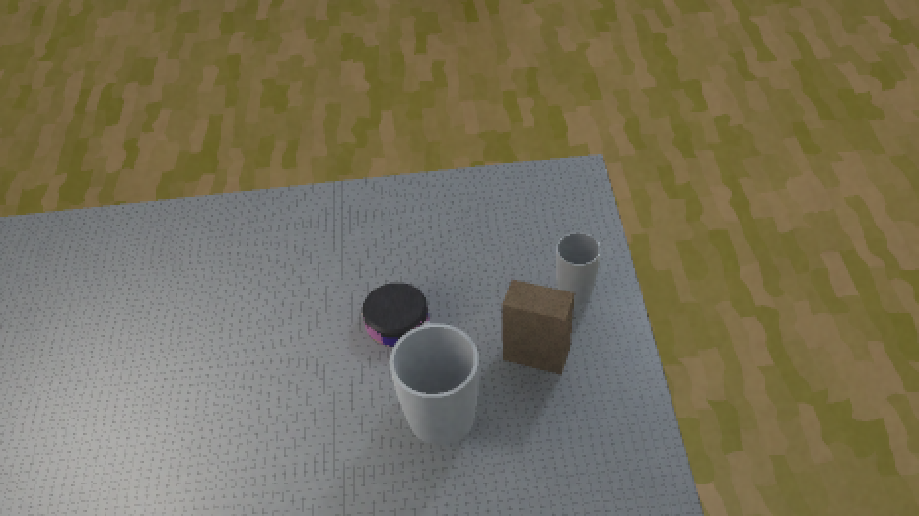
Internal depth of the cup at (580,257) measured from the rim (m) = 0.083 metres
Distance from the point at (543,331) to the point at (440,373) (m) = 0.134 metres
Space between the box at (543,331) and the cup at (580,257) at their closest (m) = 0.065 metres
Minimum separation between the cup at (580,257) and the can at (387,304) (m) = 0.172 metres
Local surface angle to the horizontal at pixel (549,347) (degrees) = 90°
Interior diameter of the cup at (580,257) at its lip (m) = 0.051 metres
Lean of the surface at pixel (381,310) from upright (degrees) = 90°
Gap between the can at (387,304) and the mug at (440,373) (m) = 0.045 metres
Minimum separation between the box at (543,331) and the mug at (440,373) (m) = 0.061 metres
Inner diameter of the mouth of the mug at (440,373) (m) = 0.090 metres
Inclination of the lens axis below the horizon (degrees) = 49°
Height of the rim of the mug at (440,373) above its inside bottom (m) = 0.119 metres
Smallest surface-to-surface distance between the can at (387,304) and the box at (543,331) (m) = 0.109 metres
